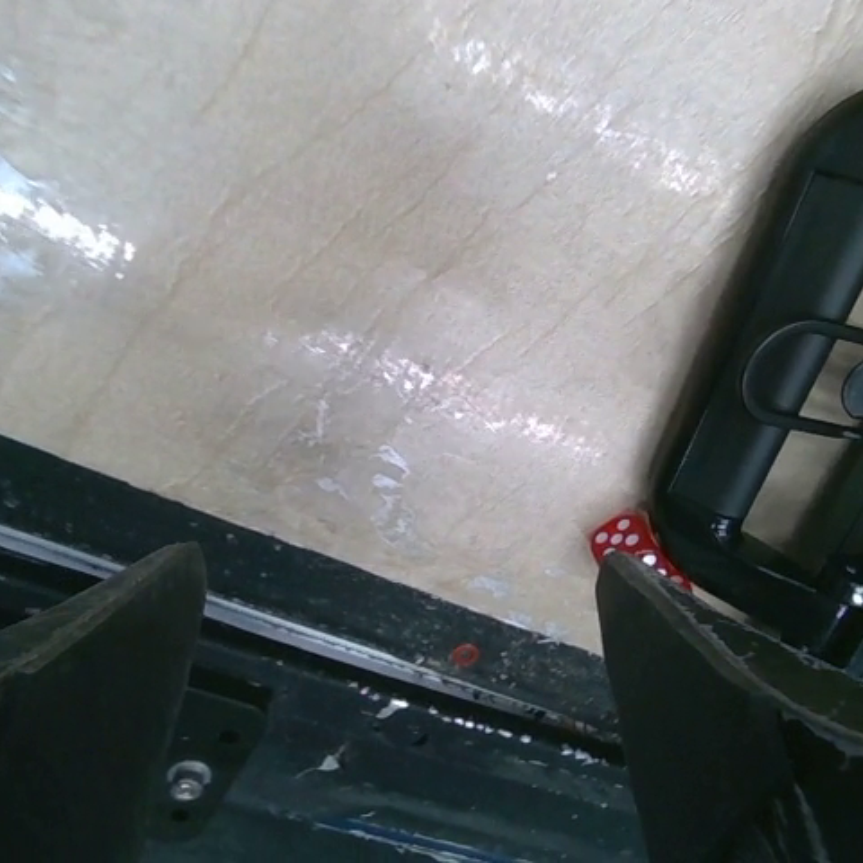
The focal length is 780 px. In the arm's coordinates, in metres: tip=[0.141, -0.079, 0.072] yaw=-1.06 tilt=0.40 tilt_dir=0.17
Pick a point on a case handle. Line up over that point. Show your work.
Case handle: at (779, 380)
Spot straight below the gripper: (374, 414)
Gap right in the image ≈ 0.099 m
Gap up in the image ≈ 0.015 m
Image right, in the arm's axes = (cos(yaw), sin(yaw)) = (cos(-1.06), sin(-1.06)) = (0.489, -0.872)
Image up, in the arm's axes = (-sin(yaw), cos(yaw)) = (0.872, 0.489)
Move = gap right * image right + gap up * image up = 0.099 * (0.489, -0.872) + 0.015 * (0.872, 0.489) = (0.061, -0.079) m
Target = tip + move = (0.141, -0.079) + (0.061, -0.079) = (0.202, -0.158) m
Length of the move = sqrt(0.061^2 + (-0.079)^2) = 0.100 m
Lined up to begin with (within 0.02 m)? 0.100 >= 0.02, so no
